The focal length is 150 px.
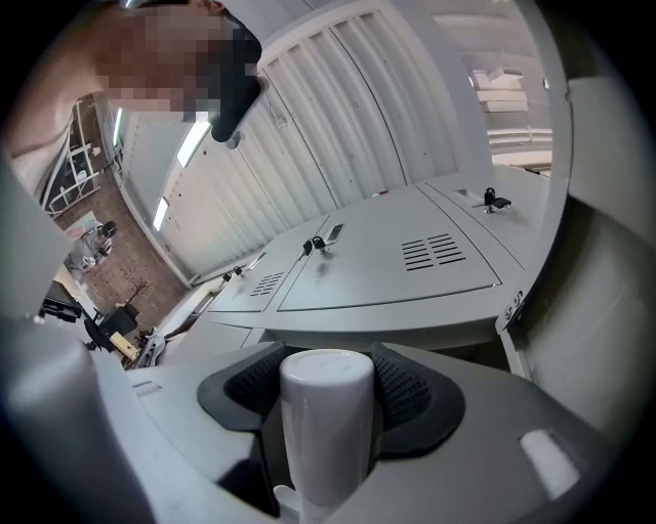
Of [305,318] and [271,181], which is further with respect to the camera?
[271,181]

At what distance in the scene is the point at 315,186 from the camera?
1.47 metres

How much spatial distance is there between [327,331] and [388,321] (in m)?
0.06

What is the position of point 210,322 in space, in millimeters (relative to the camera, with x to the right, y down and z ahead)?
(-257, 126, 280)

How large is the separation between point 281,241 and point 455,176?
1.936 feet

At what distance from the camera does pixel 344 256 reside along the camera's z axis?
0.25m

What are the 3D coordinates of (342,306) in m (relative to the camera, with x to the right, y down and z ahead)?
(0.016, 0.045, 0.163)

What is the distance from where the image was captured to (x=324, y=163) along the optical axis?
4.270 ft

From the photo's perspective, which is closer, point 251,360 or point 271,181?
point 251,360

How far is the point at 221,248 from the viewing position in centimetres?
243.6

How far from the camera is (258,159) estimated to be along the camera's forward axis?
1.38 metres

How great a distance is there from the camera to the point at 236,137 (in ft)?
3.15

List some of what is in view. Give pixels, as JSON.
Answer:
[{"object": "bottle", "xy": [326, 431]}]

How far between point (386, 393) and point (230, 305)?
0.34m

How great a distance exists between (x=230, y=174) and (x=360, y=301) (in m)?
2.18

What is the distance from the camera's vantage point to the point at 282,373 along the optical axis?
0.07m

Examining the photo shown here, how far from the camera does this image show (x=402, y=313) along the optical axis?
0.12 m

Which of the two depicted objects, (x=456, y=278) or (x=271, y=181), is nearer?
(x=456, y=278)
